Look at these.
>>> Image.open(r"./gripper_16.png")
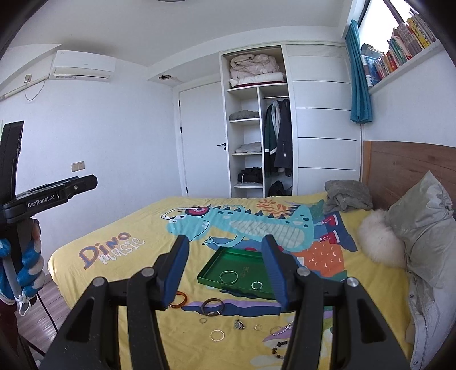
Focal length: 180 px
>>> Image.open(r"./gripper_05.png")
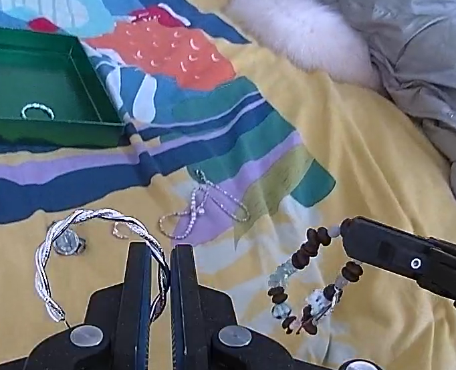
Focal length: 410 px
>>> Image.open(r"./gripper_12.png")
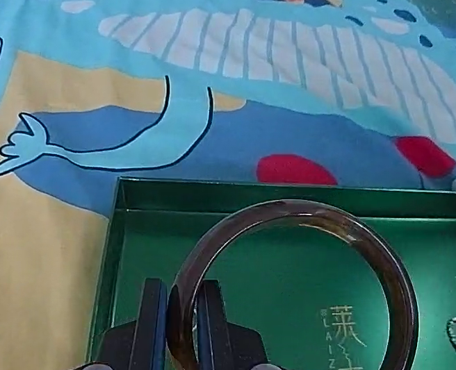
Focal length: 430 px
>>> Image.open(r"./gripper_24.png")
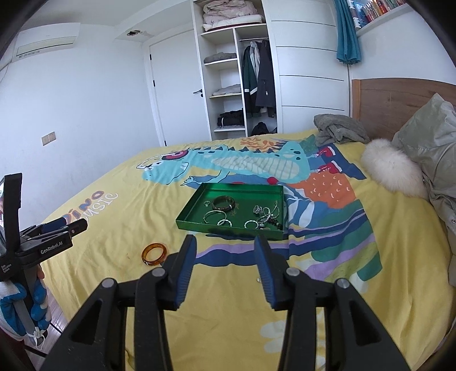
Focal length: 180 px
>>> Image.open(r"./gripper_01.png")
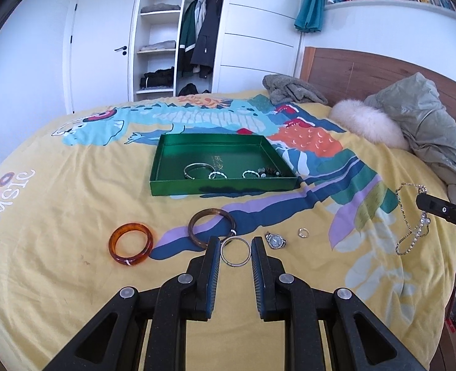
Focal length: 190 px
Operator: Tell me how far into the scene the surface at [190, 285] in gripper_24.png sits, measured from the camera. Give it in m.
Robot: approximately 0.34 m
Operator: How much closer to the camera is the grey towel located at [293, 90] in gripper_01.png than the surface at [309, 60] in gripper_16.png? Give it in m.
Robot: 0.41 m
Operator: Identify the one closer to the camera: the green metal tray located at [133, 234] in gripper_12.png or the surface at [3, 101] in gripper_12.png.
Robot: the green metal tray located at [133, 234] in gripper_12.png
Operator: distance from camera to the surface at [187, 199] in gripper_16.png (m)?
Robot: approximately 1.65 m
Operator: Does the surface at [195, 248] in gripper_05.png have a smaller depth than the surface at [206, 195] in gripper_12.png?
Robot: no
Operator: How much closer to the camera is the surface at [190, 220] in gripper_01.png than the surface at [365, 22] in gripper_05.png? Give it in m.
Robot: 0.31 m
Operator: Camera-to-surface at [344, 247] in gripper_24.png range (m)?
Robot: approximately 0.32 m
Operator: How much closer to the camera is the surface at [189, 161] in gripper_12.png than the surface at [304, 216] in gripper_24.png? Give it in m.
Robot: 0.12 m
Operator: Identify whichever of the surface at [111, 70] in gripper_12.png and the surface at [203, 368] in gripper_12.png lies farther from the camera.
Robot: the surface at [111, 70] in gripper_12.png
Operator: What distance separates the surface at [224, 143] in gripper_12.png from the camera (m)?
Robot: approximately 0.36 m
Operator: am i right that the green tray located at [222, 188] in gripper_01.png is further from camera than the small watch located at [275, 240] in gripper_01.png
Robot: yes
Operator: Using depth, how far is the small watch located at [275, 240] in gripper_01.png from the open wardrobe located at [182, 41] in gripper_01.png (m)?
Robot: approximately 1.70 m
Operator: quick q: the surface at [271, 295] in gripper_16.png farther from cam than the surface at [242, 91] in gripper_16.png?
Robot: no
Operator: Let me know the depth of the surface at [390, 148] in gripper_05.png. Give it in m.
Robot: approximately 0.51 m
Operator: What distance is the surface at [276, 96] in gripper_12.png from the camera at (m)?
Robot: approximately 0.41 m
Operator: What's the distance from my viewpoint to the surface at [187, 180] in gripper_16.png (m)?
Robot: approximately 2.95 m
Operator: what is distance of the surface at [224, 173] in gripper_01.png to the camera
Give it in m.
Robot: approximately 0.43 m
